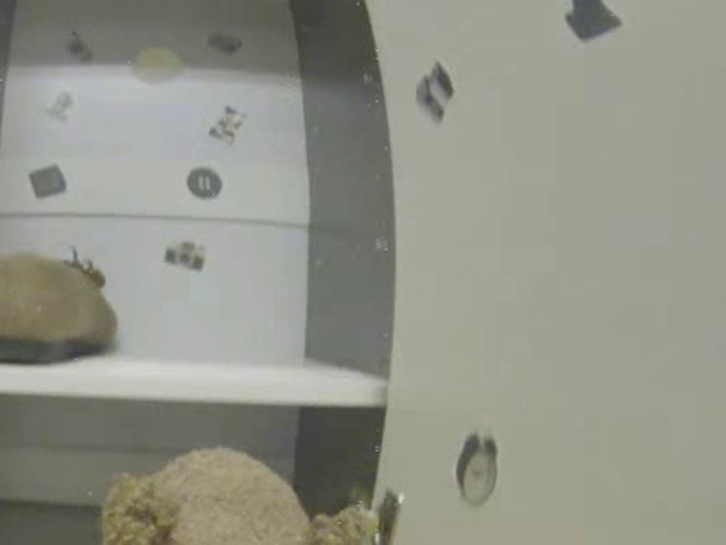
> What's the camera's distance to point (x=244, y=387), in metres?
Around 0.362 m
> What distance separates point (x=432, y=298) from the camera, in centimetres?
Around 33.3 cm
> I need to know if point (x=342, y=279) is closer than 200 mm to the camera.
No
